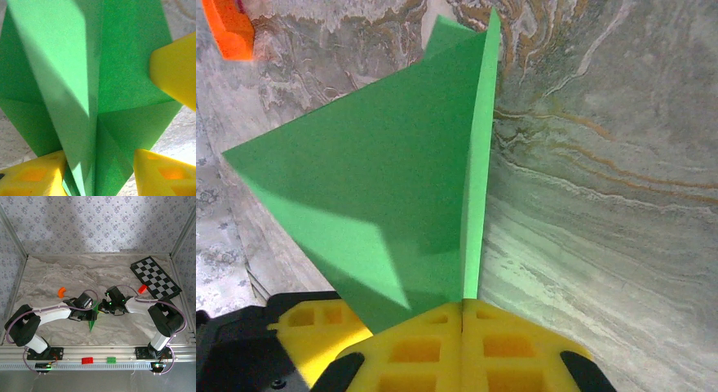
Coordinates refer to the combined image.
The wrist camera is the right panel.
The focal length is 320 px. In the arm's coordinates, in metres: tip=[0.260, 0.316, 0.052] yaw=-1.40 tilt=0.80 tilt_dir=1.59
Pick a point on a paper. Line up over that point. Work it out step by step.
Paper: at (400, 162)
Going straight down, the gripper lands at: (529, 270)
Gap right in the image ≈ -0.031 m
Gap up in the image ≈ 0.041 m
Image right, in the arm's axes = (cos(yaw), sin(yaw)) = (cos(-1.40), sin(-1.40)) = (0.170, -0.985)
Image up, in the arm's axes = (-sin(yaw), cos(yaw)) = (0.985, 0.170)
Move = gap right × image right + gap up × image up = -0.031 × (0.170, -0.985) + 0.041 × (0.985, 0.170) = (0.035, 0.038) m
Goal = tip + move = (0.260, 0.316) + (0.035, 0.038) = (0.295, 0.354) m
Distance to move = √(0.035² + 0.038²) = 0.052 m
Lined up before the move (within 0.02 m)? 0.052 ≥ 0.02, so no
